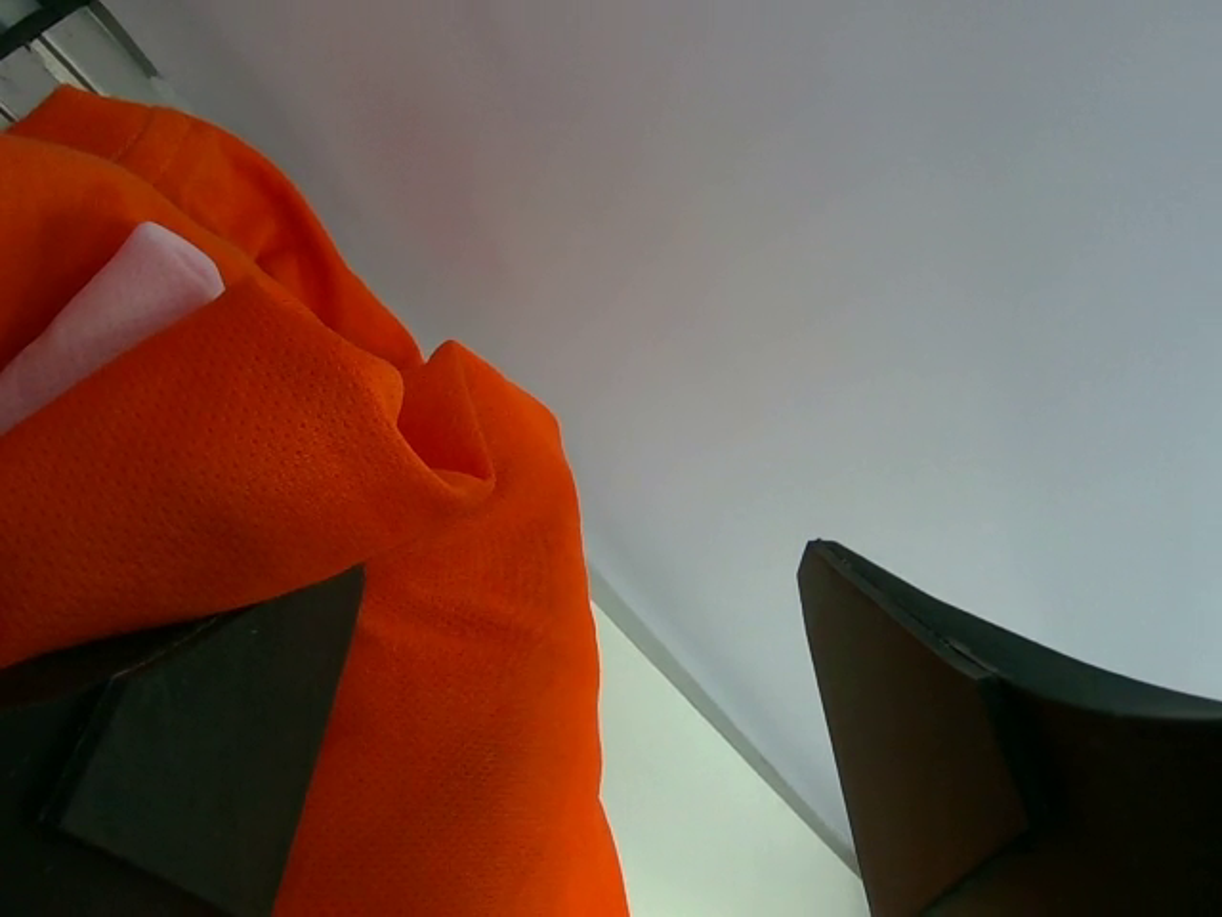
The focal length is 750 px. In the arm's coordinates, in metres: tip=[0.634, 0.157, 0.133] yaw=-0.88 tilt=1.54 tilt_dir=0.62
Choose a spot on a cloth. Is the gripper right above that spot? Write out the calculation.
Cloth: at (277, 444)
Spot straight below the gripper: (453, 584)
Gap right in the image ≈ -0.063 m
Gap up in the image ≈ -0.012 m (measured in the arm's xy plane; from this camera angle, the point appears above the landing spot)
Image right, in the arm's axes = (cos(yaw), sin(yaw)) = (cos(-0.88), sin(-0.88)) = (0.637, -0.771)
Image up, in the arm's axes = (-sin(yaw), cos(yaw)) = (0.771, 0.637)
Move = gap right × image right + gap up × image up = -0.063 × (0.637, -0.771) + (-0.012) × (0.771, 0.637) = (-0.049, 0.041) m
New position = tip + move = (0.634, 0.157) + (-0.049, 0.041) = (0.585, 0.198) m
Length of the move = √((-0.049)² + 0.041²) = 0.064 m
Lined up (within 0.02 m)? 0.064 ≥ 0.02, so no
